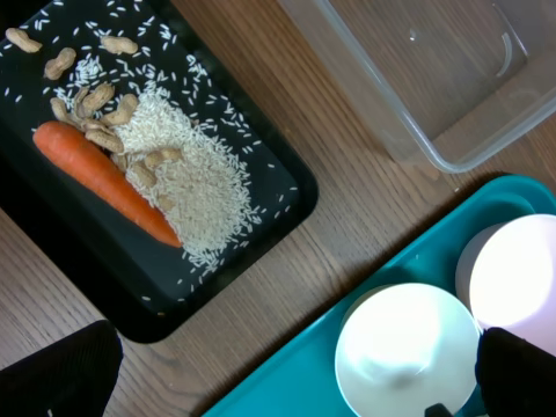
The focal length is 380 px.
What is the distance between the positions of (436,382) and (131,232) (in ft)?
0.941

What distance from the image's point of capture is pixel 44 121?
0.309 metres

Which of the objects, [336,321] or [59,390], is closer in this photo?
[59,390]

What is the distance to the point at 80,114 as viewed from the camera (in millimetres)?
302

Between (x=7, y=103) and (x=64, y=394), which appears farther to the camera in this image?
(x=7, y=103)

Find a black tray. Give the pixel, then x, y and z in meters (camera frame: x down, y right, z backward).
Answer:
[125, 266], at (0.049, -0.125, -0.319)

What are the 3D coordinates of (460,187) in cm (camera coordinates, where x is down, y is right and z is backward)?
(-1.9, 16.6, -33.1)

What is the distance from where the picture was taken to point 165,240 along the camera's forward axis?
307 millimetres

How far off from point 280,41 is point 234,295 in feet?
0.724

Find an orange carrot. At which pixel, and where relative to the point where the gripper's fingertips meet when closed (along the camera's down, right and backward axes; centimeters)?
[102,180], offset (-5.5, -13.8, -19.9)

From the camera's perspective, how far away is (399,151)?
1.014ft

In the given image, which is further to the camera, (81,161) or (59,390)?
(81,161)

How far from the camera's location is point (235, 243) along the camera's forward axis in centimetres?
32.0

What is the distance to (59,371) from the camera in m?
0.074

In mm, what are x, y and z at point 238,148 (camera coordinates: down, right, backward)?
(-50, -33, -317)

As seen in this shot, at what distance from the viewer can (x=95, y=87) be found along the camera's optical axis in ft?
1.009

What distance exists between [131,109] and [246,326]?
0.203 m

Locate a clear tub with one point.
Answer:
(450,81)

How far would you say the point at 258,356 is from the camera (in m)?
0.331

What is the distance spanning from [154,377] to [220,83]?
25.5 centimetres
